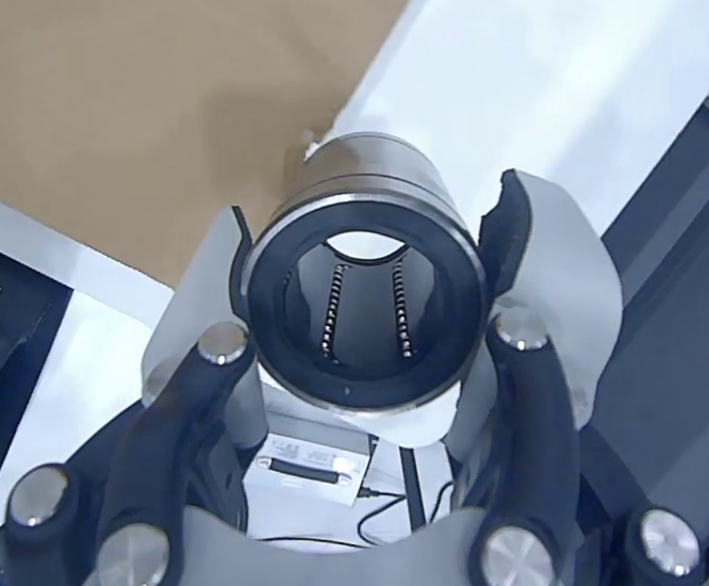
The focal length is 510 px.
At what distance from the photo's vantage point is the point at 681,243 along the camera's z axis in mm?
569

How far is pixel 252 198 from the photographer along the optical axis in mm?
171

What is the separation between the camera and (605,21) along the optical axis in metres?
0.283

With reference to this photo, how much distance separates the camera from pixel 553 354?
8.3cm

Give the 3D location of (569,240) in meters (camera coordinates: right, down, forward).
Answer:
(0.039, -0.009, 0.094)

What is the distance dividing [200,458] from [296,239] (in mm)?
42

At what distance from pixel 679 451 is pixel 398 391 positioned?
0.707m

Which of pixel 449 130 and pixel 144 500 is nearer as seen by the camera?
pixel 144 500

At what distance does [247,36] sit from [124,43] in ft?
0.125

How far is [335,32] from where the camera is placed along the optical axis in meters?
0.147

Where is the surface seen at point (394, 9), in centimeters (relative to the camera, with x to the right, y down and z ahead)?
(1.1, -8.6, 14.5)

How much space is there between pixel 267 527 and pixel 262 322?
1.370 metres

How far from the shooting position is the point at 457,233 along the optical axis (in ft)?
0.314

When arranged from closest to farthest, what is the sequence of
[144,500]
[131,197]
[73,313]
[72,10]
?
[144,500] → [72,10] → [131,197] → [73,313]

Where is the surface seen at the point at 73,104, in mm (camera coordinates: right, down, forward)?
(-91, -59, 153)

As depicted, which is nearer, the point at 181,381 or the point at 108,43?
the point at 181,381

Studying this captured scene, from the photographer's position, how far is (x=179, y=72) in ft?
0.494

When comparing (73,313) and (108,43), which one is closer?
(108,43)

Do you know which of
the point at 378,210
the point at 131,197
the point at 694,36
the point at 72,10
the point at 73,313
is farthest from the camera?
the point at 73,313

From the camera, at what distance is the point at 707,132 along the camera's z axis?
0.830 m

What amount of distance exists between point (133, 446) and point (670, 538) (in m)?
0.076

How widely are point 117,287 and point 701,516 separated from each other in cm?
78.0

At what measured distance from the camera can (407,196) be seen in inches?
3.73
